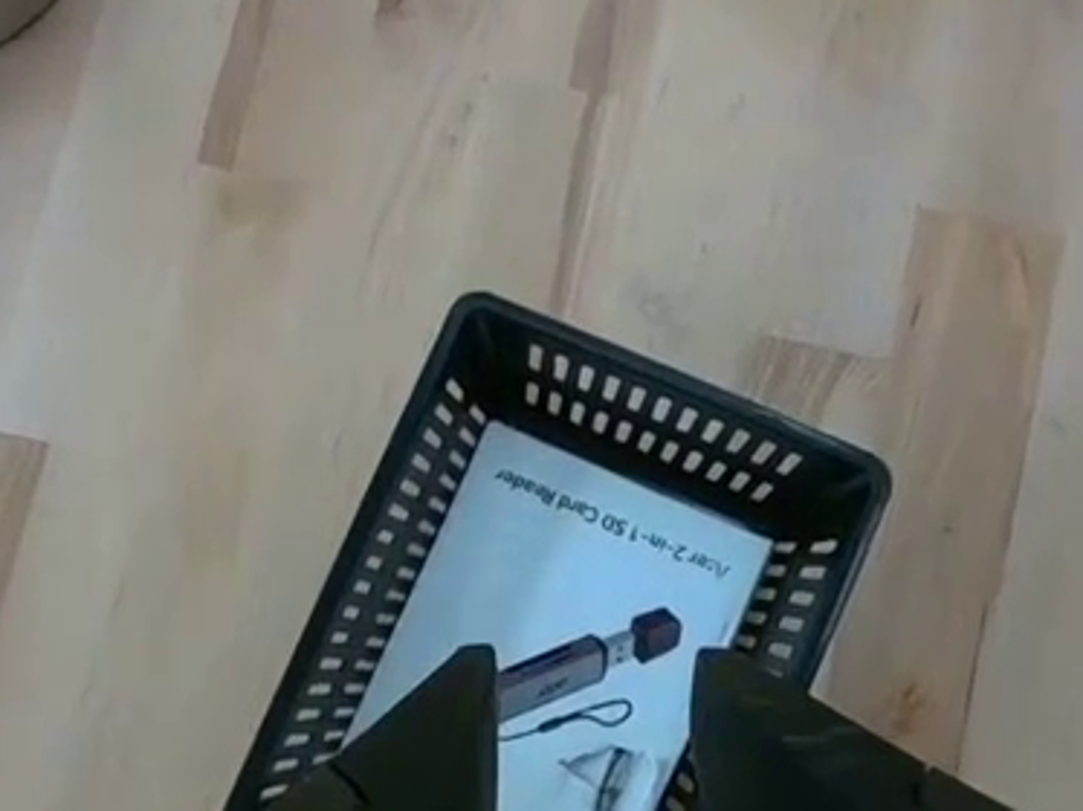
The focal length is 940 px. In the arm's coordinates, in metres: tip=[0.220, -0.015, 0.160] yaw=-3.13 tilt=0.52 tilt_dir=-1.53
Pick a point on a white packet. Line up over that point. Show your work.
White packet: at (586, 699)
Spot straight below the gripper: (563, 685)
Gap right in the image ≈ 0.006 m
Gap up in the image ≈ -0.003 m
Image right, in the arm's axes = (cos(yaw), sin(yaw)) = (cos(-3.13), sin(-3.13)) = (-1.000, -0.012)
Image up, in the arm's axes = (-sin(yaw), cos(yaw)) = (0.012, -1.000)
Move = gap right × image right + gap up × image up = 0.006 × (-1.000, -0.012) + (-0.003) × (0.012, -1.000) = (-0.006, 0.003) m
Goal = tip + move = (0.220, -0.015) + (-0.006, 0.003) = (0.214, -0.012) m
Length of the move = √((-0.006)² + 0.003²) = 0.007 m
Already lined up (within 0.02 m)? 0.007 < 0.02, so yes
